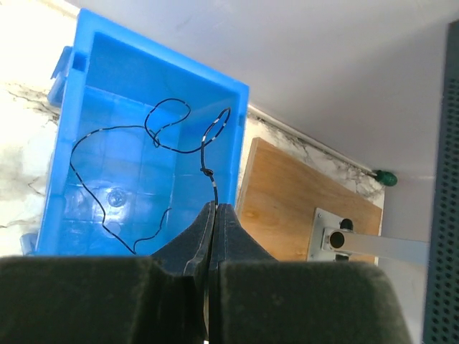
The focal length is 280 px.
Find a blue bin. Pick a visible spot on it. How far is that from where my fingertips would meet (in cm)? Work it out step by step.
Where the fingertips would meet: at (219, 210), depth ≈ 14.9 cm
Blue bin: at (115, 73), depth ≈ 24.9 cm
Forward = object depth − fingertip depth = 24.9 − 14.9 = 10.0 cm
Right of the fingertips ≈ -9.7 cm
Down from the fingertips ≈ -11.0 cm
Total distance = √(forward² + right² + down²) = √(10.0² + (-9.7)² + (-11.0)²) = 17.8 cm
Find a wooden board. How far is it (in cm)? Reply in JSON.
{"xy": [282, 191], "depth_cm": 45.0}
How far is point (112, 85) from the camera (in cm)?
27.6
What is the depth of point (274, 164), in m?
0.440
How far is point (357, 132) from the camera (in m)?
0.473
